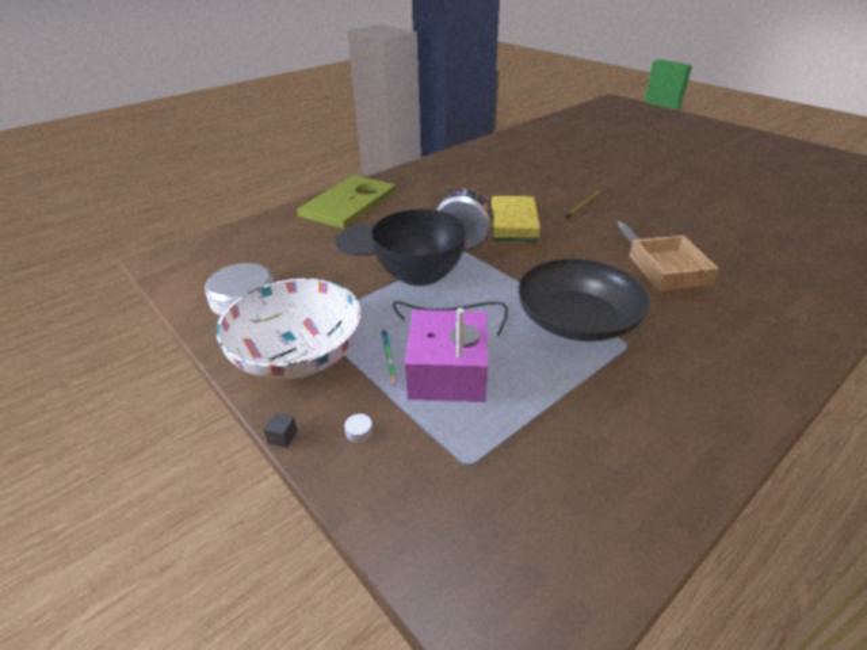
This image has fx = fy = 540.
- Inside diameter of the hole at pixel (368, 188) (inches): 1.9
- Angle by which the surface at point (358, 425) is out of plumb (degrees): 89
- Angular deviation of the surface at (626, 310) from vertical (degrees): 57
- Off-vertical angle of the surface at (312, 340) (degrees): 90
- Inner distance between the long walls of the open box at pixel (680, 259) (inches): 2.6
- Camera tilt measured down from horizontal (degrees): 39
